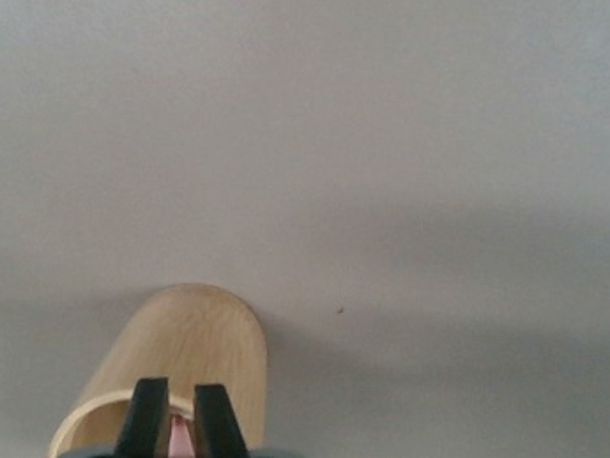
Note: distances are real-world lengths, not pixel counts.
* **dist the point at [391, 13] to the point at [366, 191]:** 0.090 meters
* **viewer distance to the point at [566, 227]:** 0.362 meters
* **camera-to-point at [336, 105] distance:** 0.344 meters
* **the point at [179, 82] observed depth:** 0.339 meters
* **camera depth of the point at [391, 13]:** 0.333 meters
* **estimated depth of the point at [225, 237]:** 0.359 meters
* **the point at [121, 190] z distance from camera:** 0.351 meters
